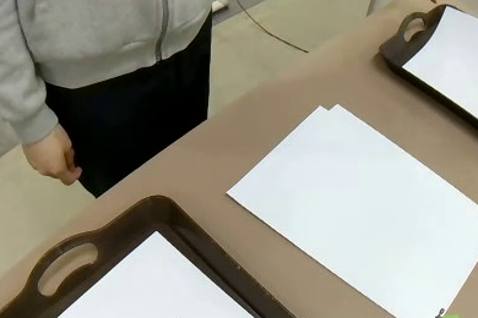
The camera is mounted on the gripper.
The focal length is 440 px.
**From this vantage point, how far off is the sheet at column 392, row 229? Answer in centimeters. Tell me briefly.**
From the lens, the sheet at column 392, row 229 is about 55.1 centimeters away.

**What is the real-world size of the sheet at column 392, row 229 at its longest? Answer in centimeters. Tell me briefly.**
The span of the sheet at column 392, row 229 along its longest direction is 30.1 centimeters.

